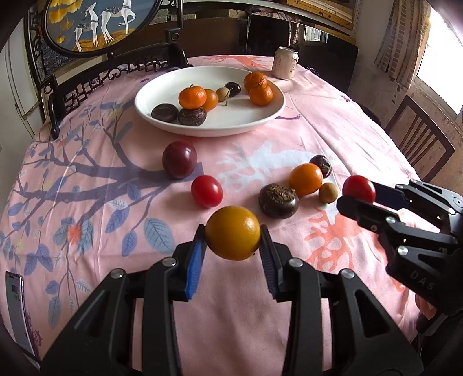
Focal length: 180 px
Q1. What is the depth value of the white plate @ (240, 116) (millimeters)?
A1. 267 mm

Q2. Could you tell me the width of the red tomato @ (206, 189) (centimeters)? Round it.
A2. 3 cm

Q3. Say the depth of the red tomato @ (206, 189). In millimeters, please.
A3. 163 mm

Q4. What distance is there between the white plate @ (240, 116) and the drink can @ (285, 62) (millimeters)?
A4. 271 mm

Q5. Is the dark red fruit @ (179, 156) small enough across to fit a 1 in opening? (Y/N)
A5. N

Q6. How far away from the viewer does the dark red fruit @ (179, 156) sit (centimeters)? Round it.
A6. 18 cm

